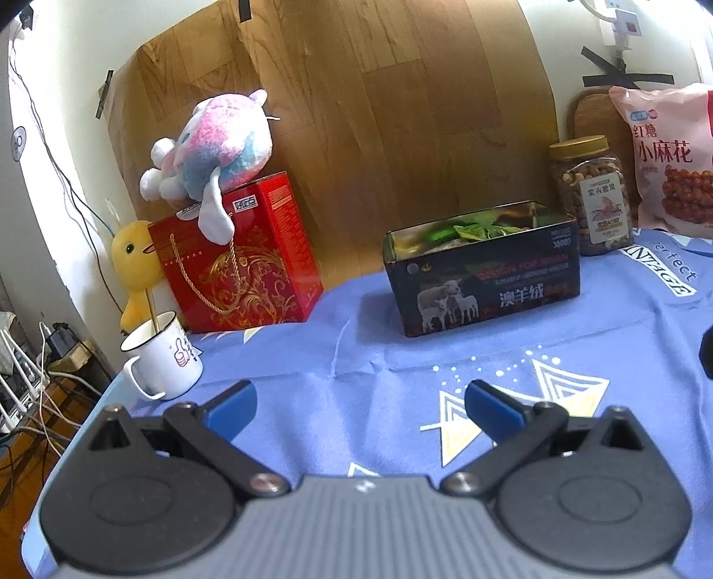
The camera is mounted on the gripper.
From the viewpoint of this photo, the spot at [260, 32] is 34 cm away.
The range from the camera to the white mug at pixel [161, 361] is 33 cm.
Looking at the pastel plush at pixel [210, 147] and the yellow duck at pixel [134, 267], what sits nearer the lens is the pastel plush.
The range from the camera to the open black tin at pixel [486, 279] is 30 cm.
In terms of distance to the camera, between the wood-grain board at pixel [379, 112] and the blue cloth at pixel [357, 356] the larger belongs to the wood-grain board.
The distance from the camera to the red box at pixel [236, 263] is 41 cm.
